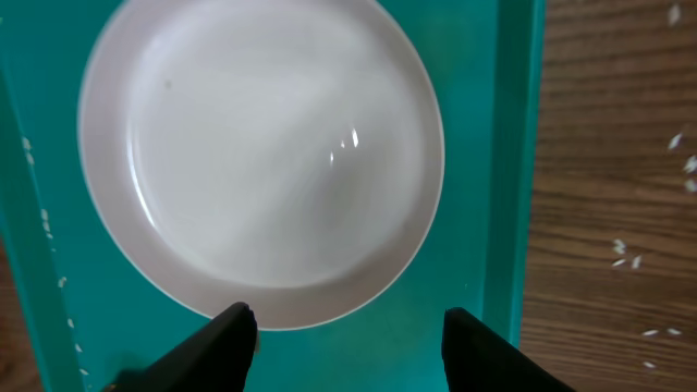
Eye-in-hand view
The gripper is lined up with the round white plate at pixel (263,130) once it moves 5 centimeters to the left and 2 centimeters up.
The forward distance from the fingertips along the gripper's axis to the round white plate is 11 centimeters.
